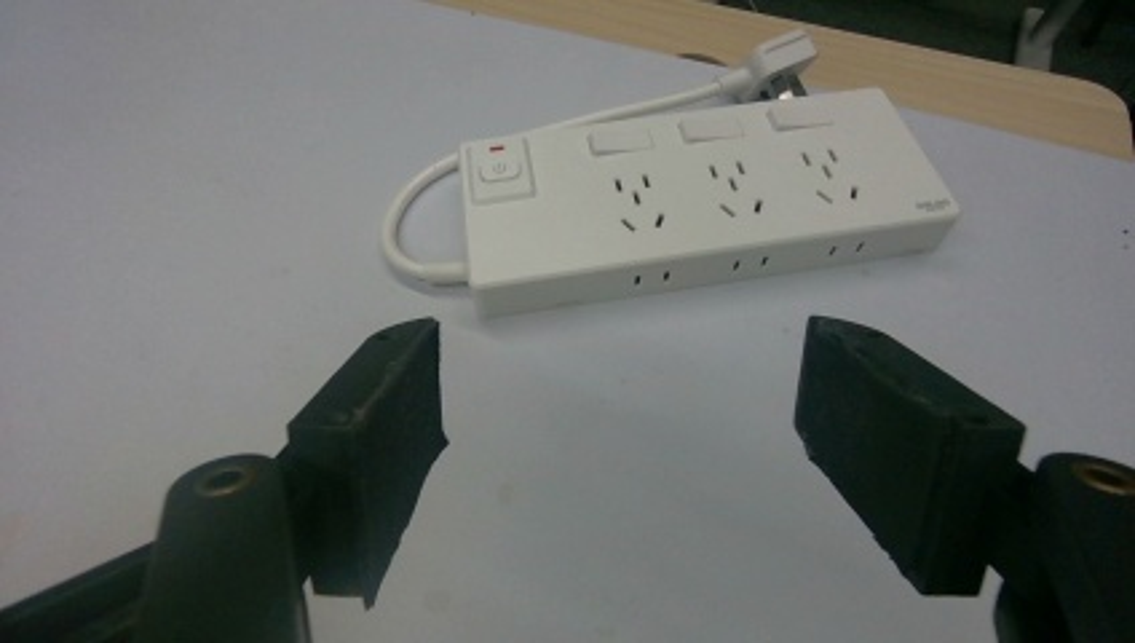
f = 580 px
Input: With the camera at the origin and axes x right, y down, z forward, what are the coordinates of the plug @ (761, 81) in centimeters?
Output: (10.0, -12.2, 29.7)
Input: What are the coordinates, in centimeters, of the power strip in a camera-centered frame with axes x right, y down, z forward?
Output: (3.7, -5.1, 25.5)
